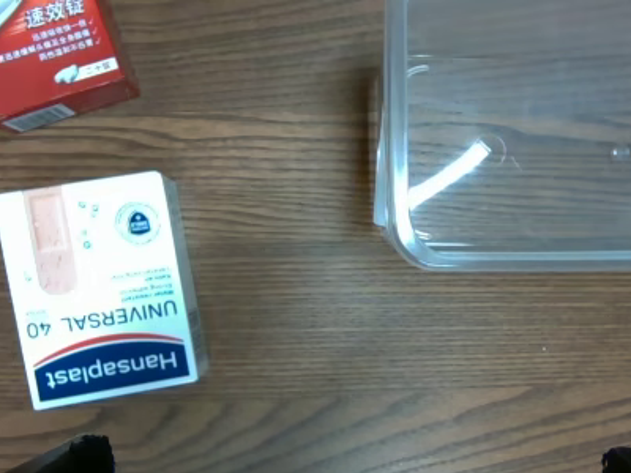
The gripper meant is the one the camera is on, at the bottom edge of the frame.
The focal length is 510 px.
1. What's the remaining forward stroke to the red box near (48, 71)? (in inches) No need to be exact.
8
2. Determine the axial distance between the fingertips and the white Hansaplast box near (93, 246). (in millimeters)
161
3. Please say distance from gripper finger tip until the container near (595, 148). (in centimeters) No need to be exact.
28
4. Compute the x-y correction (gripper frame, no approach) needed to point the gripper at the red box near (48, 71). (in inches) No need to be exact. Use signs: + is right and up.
(-6, 2)
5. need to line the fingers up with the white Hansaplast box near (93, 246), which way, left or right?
left
